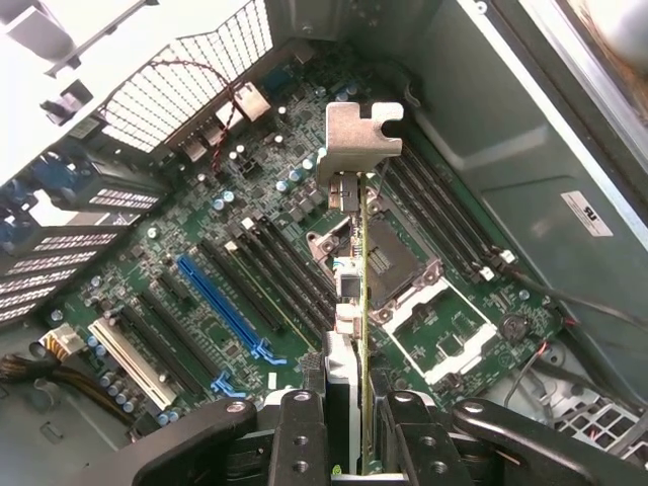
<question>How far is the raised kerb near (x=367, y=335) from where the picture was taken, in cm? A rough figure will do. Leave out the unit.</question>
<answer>Not in view</answer>
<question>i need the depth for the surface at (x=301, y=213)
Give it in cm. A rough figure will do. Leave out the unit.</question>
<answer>31</answer>
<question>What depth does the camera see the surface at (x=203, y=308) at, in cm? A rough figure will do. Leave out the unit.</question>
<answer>31</answer>
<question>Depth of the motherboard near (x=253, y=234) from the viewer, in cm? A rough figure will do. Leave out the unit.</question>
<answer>30</answer>
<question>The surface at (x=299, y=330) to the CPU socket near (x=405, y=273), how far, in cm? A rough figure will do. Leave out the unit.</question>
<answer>9</answer>
